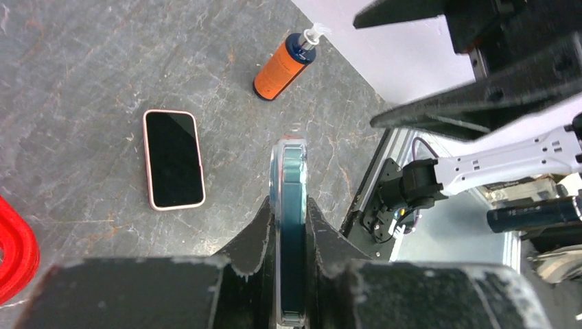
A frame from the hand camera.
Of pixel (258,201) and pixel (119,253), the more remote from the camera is pixel (258,201).
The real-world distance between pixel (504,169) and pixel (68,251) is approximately 61 cm.
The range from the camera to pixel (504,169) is 45 cm.
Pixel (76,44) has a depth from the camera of 42 cm.
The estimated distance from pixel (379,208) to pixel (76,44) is 60 cm.
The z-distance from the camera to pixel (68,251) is 35 cm.
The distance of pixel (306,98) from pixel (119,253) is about 44 cm.
